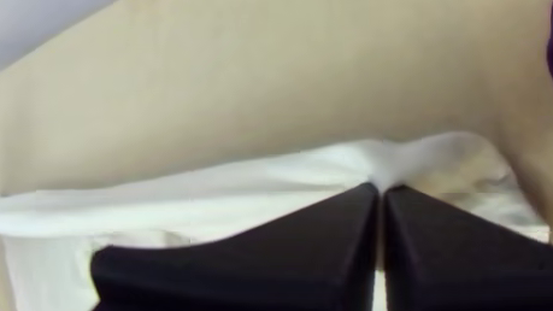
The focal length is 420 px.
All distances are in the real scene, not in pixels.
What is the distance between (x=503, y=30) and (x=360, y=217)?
16.0cm

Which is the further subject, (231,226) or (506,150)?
(231,226)

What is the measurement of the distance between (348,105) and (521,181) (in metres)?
0.102

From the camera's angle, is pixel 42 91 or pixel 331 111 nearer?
pixel 331 111

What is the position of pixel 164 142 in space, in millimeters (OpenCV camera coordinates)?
(-86, -7, 308)

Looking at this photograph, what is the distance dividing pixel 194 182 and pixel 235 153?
0.035 meters

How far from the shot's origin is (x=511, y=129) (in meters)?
0.179

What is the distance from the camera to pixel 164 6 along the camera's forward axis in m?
0.314

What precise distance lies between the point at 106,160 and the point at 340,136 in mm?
227

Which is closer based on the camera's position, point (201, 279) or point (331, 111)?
point (201, 279)

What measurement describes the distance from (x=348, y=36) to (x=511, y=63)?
0.304 ft

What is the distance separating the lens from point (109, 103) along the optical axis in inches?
13.82

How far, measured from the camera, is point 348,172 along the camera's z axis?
0.217m

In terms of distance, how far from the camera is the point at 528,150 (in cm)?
17.4

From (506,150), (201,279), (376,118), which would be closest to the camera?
(201,279)

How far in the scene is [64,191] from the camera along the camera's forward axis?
0.368 m

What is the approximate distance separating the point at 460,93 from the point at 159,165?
22.2 centimetres

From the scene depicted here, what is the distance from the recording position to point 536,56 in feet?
0.558

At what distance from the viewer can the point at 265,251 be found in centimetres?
5.9

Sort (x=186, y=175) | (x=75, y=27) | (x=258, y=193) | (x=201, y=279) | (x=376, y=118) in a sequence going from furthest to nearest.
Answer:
(x=75, y=27) → (x=186, y=175) → (x=258, y=193) → (x=376, y=118) → (x=201, y=279)

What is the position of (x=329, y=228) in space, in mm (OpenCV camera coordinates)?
(9, 13, 70)

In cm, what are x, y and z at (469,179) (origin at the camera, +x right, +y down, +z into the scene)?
(8.7, 1.3, 17.5)

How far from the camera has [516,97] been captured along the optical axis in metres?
0.177
